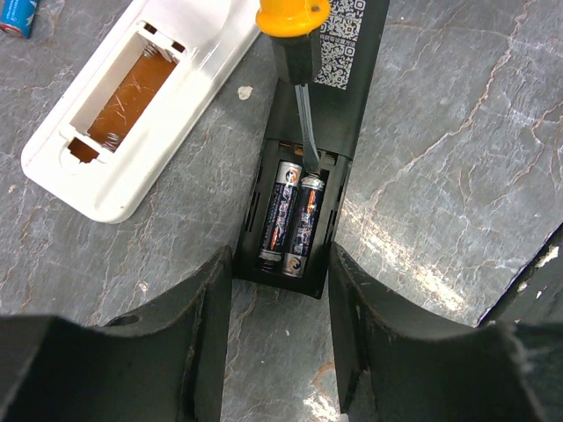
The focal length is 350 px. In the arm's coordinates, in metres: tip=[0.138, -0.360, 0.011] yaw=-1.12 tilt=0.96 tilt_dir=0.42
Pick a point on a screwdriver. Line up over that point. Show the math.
Screwdriver: at (292, 22)
Where the gripper would land: (281, 256)
Offset right in the picture ≈ 0.002 m
Offset up in the picture ≈ 0.058 m
Picture right, in the arm's axes = (cos(yaw), sin(yaw)) = (cos(-1.12), sin(-1.12)) = (0.436, -0.900)
Picture up, in the arm's axes = (-sin(yaw), cos(yaw)) = (0.900, 0.436)
Move = offset right × picture right + offset up × picture up = 0.002 × (0.436, -0.900) + 0.058 × (0.900, 0.436) = (0.053, 0.023) m
New position = tip + move = (0.138, -0.360) + (0.053, 0.023) = (0.191, -0.337) m
Distance to move = √(0.053² + 0.023²) = 0.058 m
Lined up before the move (within 0.02 m)? 0.058 ≥ 0.02, so no
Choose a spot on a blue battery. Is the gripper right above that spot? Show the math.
Blue battery: at (18, 28)
Where the gripper would land: (281, 256)
Offset right in the picture ≈ -0.113 m
Offset up in the picture ≈ 0.100 m
Picture right, in the arm's axes = (cos(yaw), sin(yaw)) = (cos(-1.12), sin(-1.12)) = (0.436, -0.900)
Picture up, in the arm's axes = (-sin(yaw), cos(yaw)) = (0.900, 0.436)
Move = offset right × picture right + offset up × picture up = -0.113 × (0.436, -0.900) + 0.100 × (0.900, 0.436) = (0.041, 0.145) m
New position = tip + move = (0.138, -0.360) + (0.041, 0.145) = (0.179, -0.215) m
Distance to move = √(0.041² + 0.145²) = 0.151 m
Lined up (within 0.02 m)? 0.151 ≥ 0.02, so no
